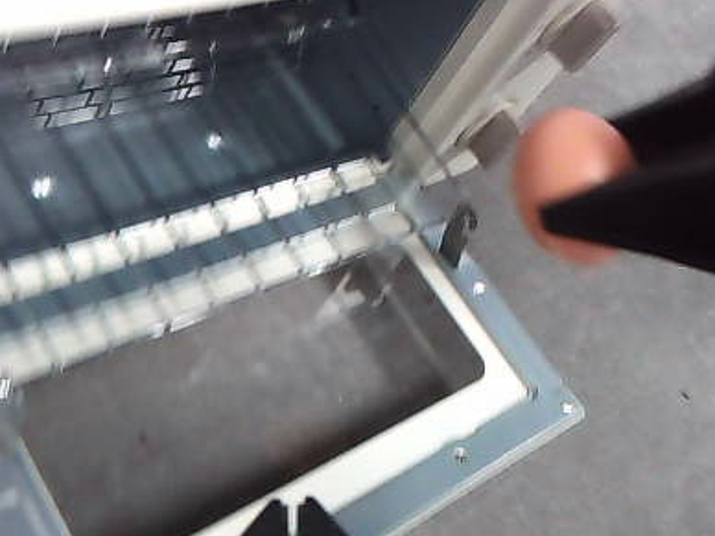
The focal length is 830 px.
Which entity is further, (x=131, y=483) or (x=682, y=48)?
(x=682, y=48)

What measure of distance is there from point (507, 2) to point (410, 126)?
84 mm

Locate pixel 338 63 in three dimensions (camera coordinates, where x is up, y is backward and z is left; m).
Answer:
(0.118, -0.493, 0.012)

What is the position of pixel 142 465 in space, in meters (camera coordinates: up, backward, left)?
(-0.089, -0.368, 0.097)

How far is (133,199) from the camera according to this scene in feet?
1.406

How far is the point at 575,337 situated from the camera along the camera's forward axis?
534mm

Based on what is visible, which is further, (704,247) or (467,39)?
(467,39)

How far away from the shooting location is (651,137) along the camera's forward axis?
1.081 ft

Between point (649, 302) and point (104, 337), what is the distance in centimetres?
38.4

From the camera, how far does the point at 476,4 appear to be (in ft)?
1.313

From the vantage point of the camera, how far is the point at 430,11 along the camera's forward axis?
0.425 meters

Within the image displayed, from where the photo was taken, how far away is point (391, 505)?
36.4cm

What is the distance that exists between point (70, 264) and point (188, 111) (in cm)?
15.6

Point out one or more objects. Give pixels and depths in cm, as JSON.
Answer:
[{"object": "open door", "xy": [502, 431], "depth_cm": 41.3}]

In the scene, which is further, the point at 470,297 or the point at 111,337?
the point at 470,297

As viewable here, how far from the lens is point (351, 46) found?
0.481 meters

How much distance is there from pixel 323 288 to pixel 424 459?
124 mm

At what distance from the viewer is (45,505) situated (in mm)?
301
